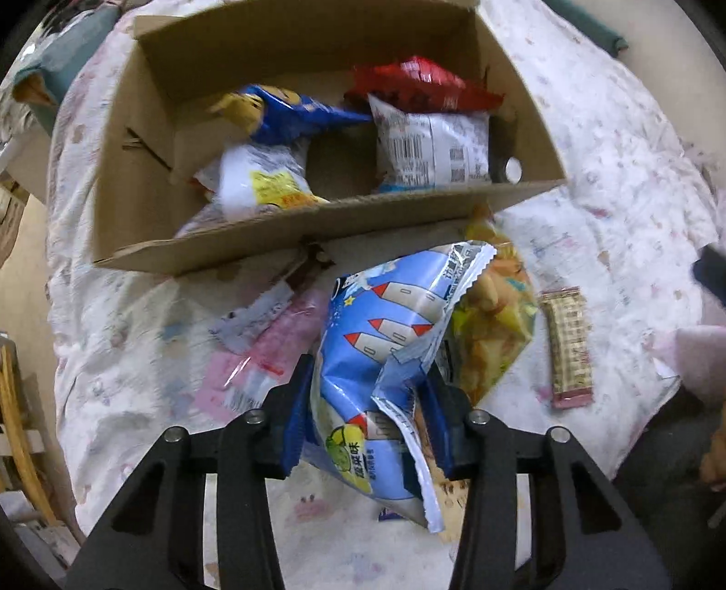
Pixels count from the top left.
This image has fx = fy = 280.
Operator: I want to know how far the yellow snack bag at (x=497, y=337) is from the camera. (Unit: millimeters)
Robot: approx. 130 millimeters
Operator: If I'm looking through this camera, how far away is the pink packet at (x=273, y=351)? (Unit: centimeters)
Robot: approx. 16.9 centimeters
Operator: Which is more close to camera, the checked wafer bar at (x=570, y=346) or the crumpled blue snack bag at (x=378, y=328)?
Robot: the crumpled blue snack bag
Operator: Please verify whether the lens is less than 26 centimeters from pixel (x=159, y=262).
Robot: yes
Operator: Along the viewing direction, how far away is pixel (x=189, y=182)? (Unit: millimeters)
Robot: approx. 188 millimeters
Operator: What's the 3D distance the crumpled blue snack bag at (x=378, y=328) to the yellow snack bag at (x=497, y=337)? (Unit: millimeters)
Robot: approx. 80 millimeters
